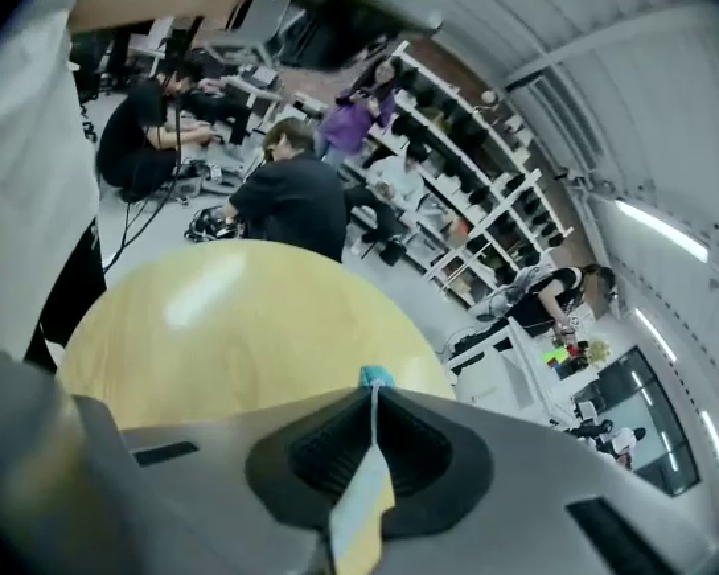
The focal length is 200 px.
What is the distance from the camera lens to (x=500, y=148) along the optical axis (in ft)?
5.448

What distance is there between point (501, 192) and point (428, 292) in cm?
157.7

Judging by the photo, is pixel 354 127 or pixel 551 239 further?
pixel 551 239

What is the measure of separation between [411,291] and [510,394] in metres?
1.597

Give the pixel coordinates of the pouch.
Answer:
(376, 377)

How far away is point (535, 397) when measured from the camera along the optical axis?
65.6 cm

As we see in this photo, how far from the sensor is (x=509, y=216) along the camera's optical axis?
6.582 feet

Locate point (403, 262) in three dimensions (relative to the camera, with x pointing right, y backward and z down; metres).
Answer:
(0.606, -2.685, -0.346)

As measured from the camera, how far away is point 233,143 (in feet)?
5.693

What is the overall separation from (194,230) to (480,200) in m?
2.639

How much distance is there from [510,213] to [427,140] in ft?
4.323

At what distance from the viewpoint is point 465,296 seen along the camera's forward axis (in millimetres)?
2866

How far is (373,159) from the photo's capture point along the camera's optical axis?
205.0cm

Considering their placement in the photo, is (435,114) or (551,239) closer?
(435,114)

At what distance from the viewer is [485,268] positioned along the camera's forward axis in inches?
99.64

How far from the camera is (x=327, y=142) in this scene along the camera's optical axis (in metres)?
1.483

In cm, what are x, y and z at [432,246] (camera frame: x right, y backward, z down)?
(92.6, -240.7, -52.3)

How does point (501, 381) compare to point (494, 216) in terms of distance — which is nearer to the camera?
point (501, 381)
